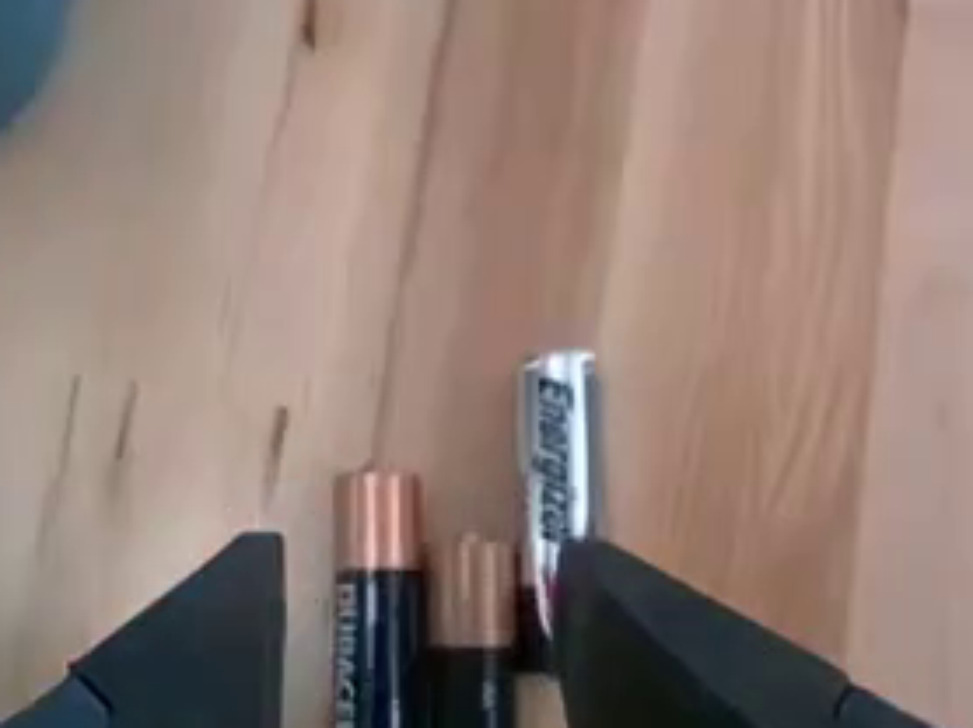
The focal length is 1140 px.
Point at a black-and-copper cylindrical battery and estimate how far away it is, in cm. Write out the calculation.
Pixel: (379, 495)
Opposite edges: (334, 631), (425, 631)
Span in the image = 425 - 334 = 91 px
Real span ≈ 1.4 cm
Depth = focal length · real span / span in the image = 1140 · 1.4 / 91 = 17.5 cm
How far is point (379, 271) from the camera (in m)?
0.194
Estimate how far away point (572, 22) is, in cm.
19.9
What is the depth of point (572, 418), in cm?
17.3
